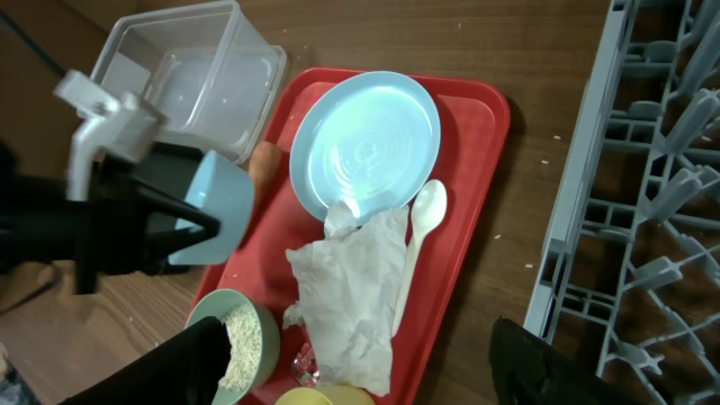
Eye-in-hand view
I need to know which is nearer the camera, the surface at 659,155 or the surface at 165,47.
the surface at 659,155
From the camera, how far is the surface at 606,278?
27.9 cm
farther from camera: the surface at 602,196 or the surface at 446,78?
the surface at 446,78
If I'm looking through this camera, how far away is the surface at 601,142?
27.4 cm
